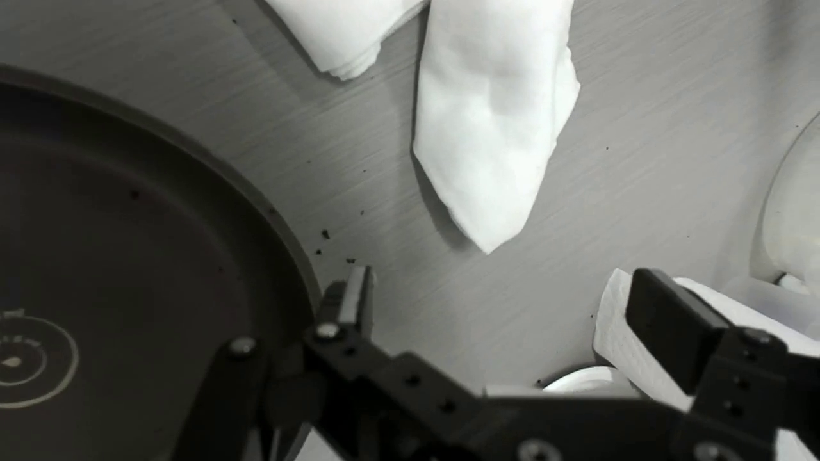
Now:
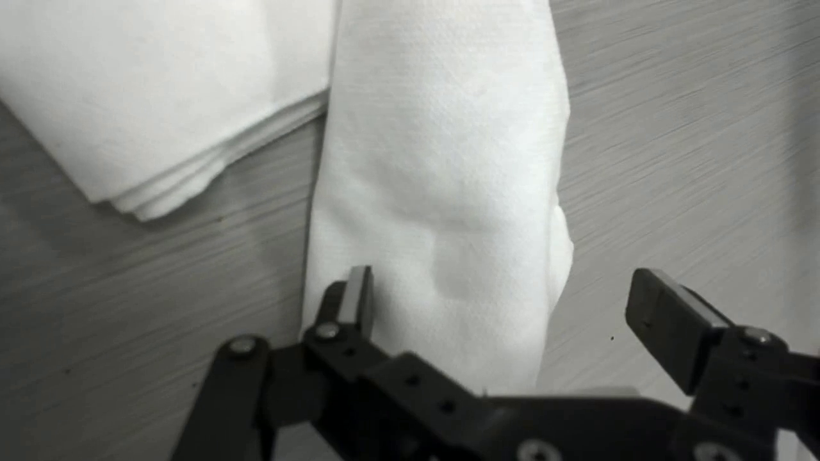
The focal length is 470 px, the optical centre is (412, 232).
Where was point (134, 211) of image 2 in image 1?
[342, 75]
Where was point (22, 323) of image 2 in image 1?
[289, 136]
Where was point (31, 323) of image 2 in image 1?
[293, 136]
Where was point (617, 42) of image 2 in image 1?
out of view
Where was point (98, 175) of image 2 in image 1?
[329, 57]
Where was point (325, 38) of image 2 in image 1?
out of view
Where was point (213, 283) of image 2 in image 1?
[370, 115]
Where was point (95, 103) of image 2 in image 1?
[328, 20]
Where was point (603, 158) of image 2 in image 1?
[602, 21]
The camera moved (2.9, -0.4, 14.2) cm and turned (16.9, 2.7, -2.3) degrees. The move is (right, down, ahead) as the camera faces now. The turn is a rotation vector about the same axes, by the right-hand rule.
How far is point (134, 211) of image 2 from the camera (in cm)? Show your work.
In image 1: (342, 75)
Lens distortion: small
Without the rotation = (342, 75) rotated by (-16.9, -2.7, 2.3) degrees = (327, 216)
Parallax in x = 327 - 134 = 193 px
Pixels from centre = 327 - 412 = -85 px
Depth = (focal length · move right - pixels from centre · move ahead) / parallax = (470 · 2.9 - (-85) · 14.2) / 193 = (1363 - (-1207)) / 193 = 2570 / 193 = 13.3 cm
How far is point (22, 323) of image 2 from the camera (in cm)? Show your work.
In image 1: (289, 136)
Lens distortion: small
Without the rotation = (289, 136) rotated by (-16.9, -2.7, 2.3) degrees = (268, 270)
Parallax in x = 268 - 22 = 246 px
Pixels from centre = 268 - 412 = -144 px
Depth = (focal length · move right - pixels from centre · move ahead) / parallax = (470 · 2.9 - (-144) · 14.2) / 246 = (1363 - (-2044.8)) / 246 = 3407.8 / 246 = 13.9 cm
